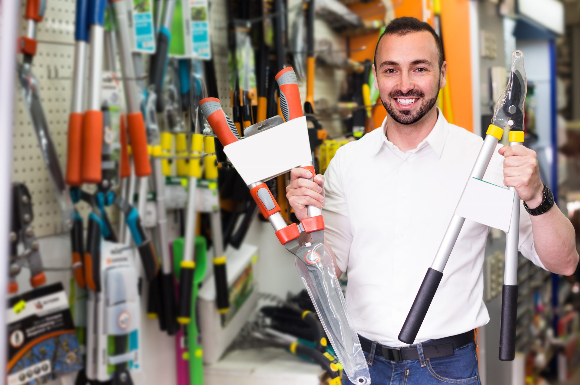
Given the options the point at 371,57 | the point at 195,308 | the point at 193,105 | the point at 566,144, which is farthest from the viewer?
the point at 566,144

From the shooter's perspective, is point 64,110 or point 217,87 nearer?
point 217,87

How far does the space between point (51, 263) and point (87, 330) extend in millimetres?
216

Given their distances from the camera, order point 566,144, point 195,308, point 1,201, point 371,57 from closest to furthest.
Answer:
point 1,201 → point 371,57 → point 195,308 → point 566,144

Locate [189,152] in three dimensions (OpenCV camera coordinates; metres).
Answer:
(-0.34, -0.14, 1.79)

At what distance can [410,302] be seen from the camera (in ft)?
3.61

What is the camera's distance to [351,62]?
5.38 feet

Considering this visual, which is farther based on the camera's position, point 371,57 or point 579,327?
point 579,327

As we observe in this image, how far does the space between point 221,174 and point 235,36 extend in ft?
2.79

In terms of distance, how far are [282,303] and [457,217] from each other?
1.24 m

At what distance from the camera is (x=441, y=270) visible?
0.90 m

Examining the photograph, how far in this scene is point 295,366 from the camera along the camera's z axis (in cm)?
183

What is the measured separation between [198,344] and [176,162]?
0.66 m

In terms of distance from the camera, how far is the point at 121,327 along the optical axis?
4.84ft

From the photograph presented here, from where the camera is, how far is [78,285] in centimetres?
150

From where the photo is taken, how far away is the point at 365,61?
1.45 metres

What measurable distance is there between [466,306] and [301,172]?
492mm

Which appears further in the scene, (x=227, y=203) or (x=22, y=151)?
(x=227, y=203)

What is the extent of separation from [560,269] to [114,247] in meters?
1.13

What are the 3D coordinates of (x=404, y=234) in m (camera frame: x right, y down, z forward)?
(0.24, 0.09, 1.10)

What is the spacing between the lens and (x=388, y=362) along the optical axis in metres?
1.15

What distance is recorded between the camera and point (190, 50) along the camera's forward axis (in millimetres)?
1764

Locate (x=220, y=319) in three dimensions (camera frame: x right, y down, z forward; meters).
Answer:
(-0.25, 0.46, 1.91)
